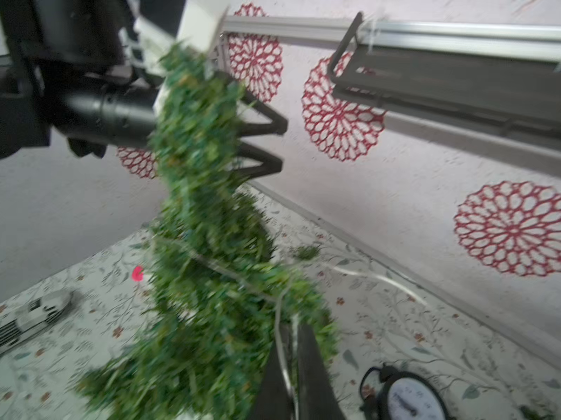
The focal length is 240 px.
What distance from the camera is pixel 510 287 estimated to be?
0.411m

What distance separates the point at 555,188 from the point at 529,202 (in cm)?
3.4

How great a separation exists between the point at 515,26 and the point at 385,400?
1.563 ft

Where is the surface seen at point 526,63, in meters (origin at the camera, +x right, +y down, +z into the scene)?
(0.297, -0.165, 0.261)

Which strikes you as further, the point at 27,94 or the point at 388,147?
the point at 388,147

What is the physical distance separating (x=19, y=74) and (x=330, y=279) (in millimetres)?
503

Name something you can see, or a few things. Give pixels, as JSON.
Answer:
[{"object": "thin clear string light", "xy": [216, 267]}]

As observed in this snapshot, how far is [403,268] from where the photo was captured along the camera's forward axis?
528mm

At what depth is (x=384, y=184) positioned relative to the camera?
0.504 metres

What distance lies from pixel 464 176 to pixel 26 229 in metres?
0.887

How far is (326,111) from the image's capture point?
1.723 feet

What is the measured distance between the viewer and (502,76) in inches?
10.66

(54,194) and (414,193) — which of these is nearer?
(414,193)

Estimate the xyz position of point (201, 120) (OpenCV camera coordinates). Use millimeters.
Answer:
(-45, -49, 138)

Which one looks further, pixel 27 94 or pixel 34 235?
pixel 34 235

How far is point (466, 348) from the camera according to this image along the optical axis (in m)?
0.393

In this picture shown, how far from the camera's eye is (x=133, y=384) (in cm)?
16.9

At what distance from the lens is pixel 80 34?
7.30 inches
